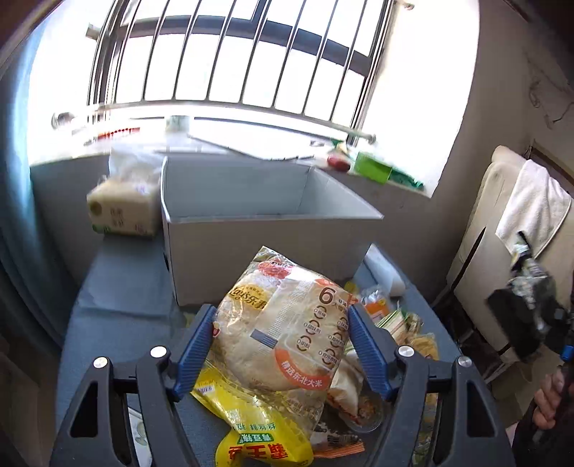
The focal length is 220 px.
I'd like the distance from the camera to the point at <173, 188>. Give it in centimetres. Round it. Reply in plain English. Along the camera's viewing axis, the point at <173, 188> is 33 centimetres out.
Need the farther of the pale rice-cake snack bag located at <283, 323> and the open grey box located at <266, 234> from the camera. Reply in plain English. Comparing the open grey box located at <266, 234> and the pale rice-cake snack bag located at <283, 323>, the more distant object is the open grey box.
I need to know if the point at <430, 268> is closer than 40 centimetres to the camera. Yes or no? no
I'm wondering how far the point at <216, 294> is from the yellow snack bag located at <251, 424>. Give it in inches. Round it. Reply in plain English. A string stretched from the yellow snack bag located at <251, 424> to the point at <216, 294> would measure 6 inches.
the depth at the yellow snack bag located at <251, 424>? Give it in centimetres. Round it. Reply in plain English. The z-distance from the camera to the yellow snack bag located at <251, 424> is 13 centimetres.
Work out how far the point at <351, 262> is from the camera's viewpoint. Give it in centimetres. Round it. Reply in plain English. Relative to the camera, the point at <351, 262> sits at a depth of 33 centimetres.
